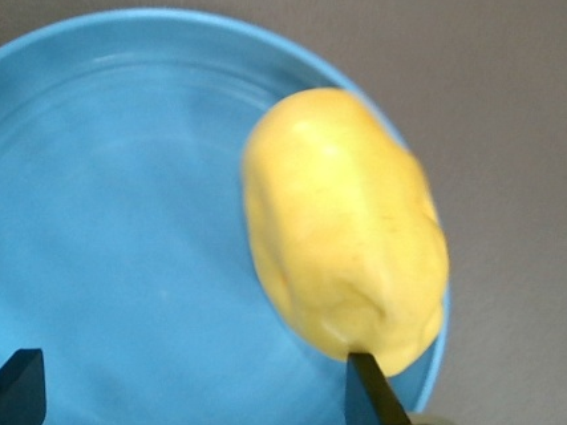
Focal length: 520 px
Q: To grasp the potato, what opening width is needed in millimetres? A rough figure will do. Just the number.
A: 60
Q: In the actual world, the plate @ (72,241) is how far from the potato @ (345,235) in millimetres? A rough figure will do. Just the number.
A: 104
Q: How long is the potato in actual size in millimetres? A rough figure will do. Just the number.
A: 88
Q: Need to know the nearer one: the plate or the potato.
A: potato
